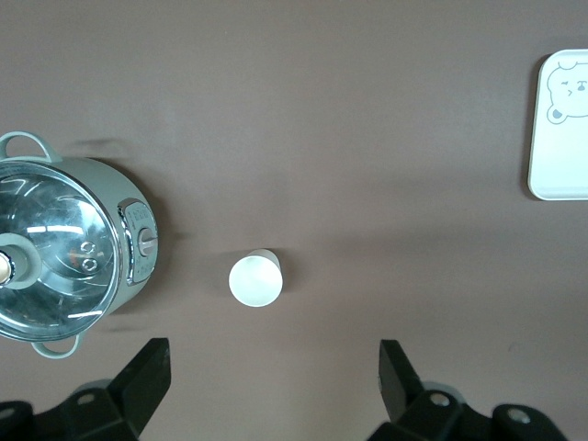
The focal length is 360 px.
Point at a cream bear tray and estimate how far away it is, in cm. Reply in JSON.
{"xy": [562, 156], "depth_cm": 55.0}
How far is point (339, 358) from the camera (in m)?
0.620
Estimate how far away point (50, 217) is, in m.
0.530
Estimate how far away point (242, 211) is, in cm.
57.9
